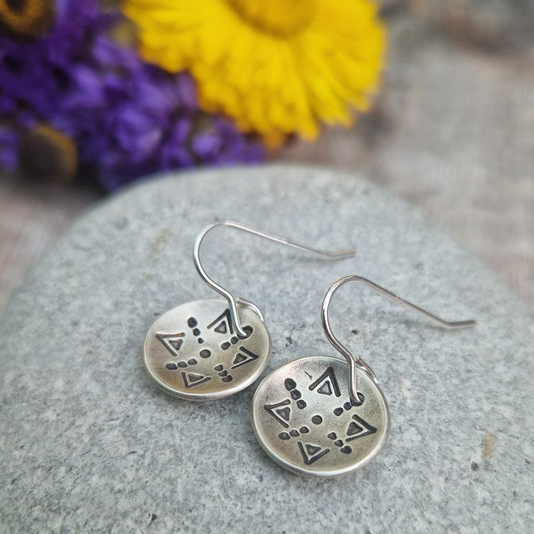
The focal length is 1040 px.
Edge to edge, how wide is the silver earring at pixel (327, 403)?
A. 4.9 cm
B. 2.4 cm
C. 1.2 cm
C
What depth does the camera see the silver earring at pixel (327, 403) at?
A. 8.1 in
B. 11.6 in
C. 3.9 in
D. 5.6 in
C
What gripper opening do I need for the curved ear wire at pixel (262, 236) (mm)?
12 mm
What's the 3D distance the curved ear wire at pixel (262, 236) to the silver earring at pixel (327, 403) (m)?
0.021 m
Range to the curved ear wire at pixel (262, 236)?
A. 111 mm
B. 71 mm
A
